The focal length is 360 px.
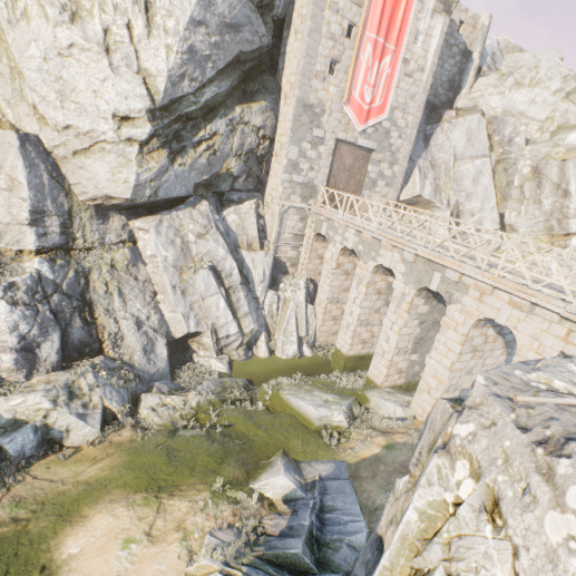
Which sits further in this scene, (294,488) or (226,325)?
(226,325)

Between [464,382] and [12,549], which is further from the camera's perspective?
[464,382]

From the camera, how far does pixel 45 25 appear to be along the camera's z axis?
15.6 meters

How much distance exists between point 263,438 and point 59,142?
15.5 metres

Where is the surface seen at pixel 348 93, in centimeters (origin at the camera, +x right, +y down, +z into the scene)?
(344, -1089, 2079)

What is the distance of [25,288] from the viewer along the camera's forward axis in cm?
1427

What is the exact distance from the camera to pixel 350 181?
76.5 feet

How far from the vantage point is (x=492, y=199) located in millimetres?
26110

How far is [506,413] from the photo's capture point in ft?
11.9

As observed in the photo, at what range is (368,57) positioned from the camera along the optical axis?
66.8ft

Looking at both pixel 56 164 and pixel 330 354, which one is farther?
pixel 330 354

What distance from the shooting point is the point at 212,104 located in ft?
61.1

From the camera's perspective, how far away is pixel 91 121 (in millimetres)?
16273

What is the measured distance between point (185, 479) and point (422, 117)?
91.5 ft

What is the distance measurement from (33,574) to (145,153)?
15552 mm

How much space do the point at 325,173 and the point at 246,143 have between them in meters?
4.94

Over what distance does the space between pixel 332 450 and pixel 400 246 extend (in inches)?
355

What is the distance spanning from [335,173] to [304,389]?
13.8 m

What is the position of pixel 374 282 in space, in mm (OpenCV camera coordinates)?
(4513, -233, 18254)

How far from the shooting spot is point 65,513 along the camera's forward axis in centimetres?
997

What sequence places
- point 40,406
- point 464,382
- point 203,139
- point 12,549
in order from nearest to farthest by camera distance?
point 12,549 → point 40,406 → point 464,382 → point 203,139

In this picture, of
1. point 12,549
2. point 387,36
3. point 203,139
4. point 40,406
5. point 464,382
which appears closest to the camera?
point 12,549

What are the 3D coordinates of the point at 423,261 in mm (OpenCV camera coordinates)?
(5764, -1086, 14904)
